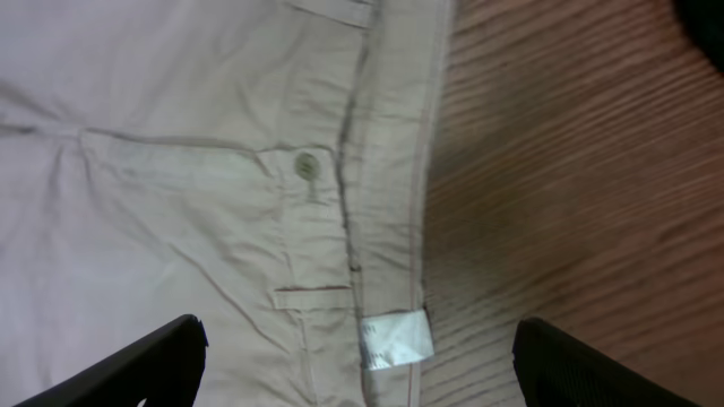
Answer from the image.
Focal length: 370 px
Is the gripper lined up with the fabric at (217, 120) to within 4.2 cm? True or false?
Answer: False.
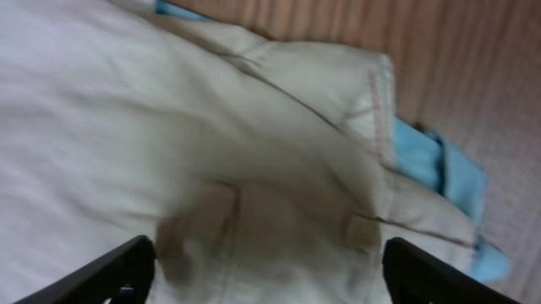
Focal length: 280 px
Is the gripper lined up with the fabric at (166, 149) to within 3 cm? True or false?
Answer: False.
